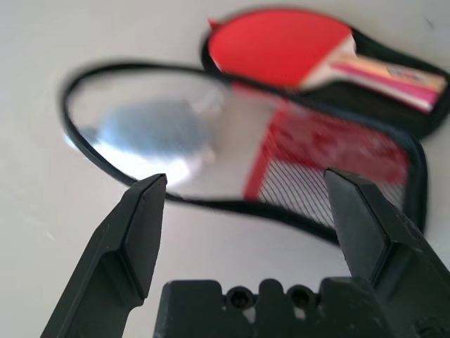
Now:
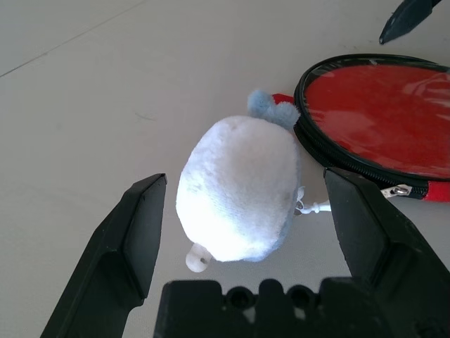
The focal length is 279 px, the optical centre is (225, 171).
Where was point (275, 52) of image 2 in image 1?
[354, 19]
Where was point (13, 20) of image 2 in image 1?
out of view
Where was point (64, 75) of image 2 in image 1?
[165, 31]
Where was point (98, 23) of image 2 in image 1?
out of view
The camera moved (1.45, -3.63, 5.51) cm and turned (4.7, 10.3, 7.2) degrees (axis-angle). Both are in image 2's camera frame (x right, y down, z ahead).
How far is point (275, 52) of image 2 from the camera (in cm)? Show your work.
Same point in image 1: (354, 19)
Lens distortion: small
With the camera's turn undone = (354, 19) rotated by (-4.7, -10.3, -7.2) degrees = (277, 44)
Disparity in y = 44 - 52 = -8 px, too small to triangulate
Depth by eye ≈ 36.6 cm
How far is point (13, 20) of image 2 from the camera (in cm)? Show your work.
Same point in image 1: out of view, so can't triangulate
Depth by eye ≈ 42.9 cm
